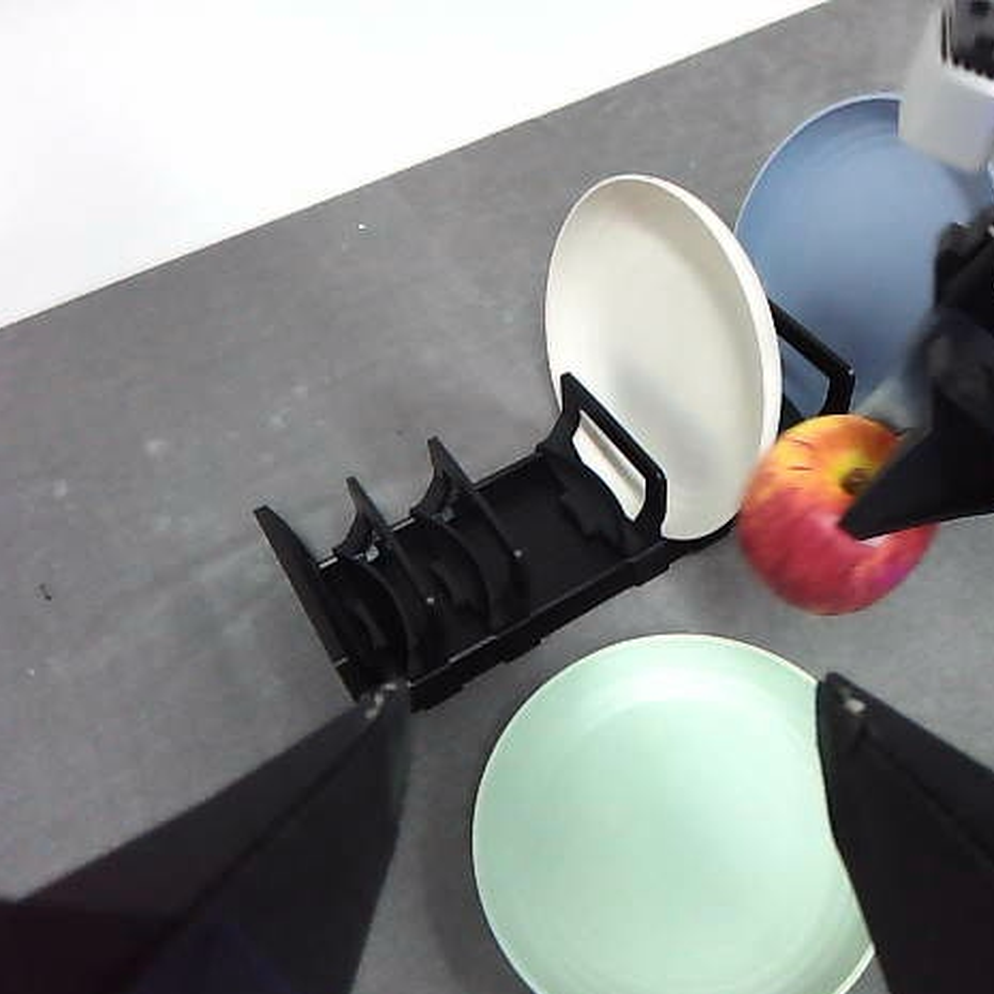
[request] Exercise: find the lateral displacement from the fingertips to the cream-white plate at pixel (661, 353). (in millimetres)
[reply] It comes to 27 mm to the right.
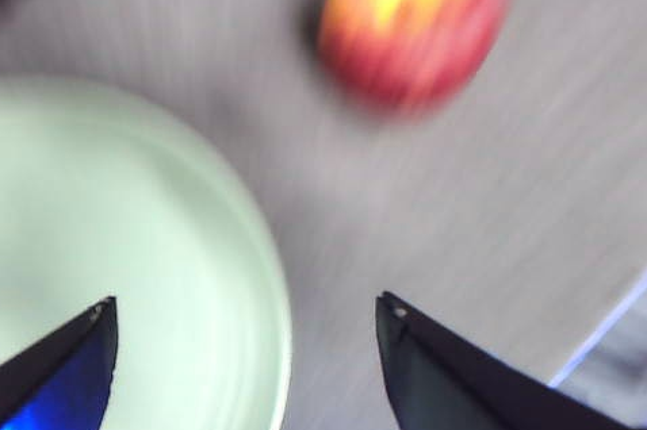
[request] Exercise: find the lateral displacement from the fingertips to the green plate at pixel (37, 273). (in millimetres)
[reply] It comes to 89 mm to the left.
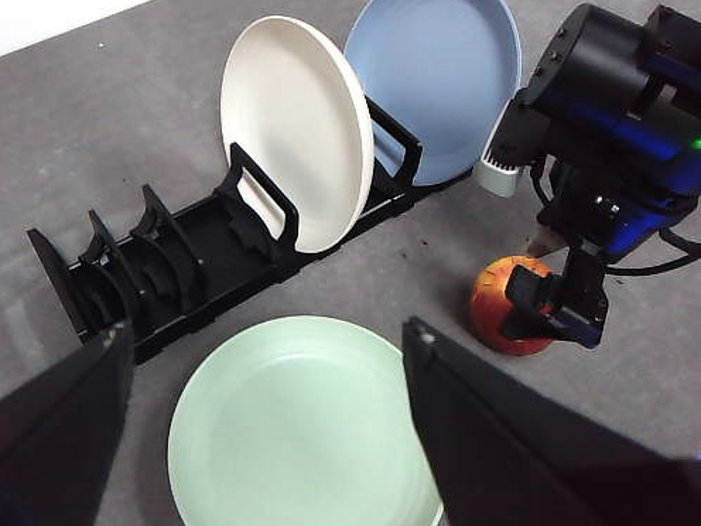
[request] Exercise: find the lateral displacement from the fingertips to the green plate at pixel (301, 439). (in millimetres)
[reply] It comes to 24 mm to the right.
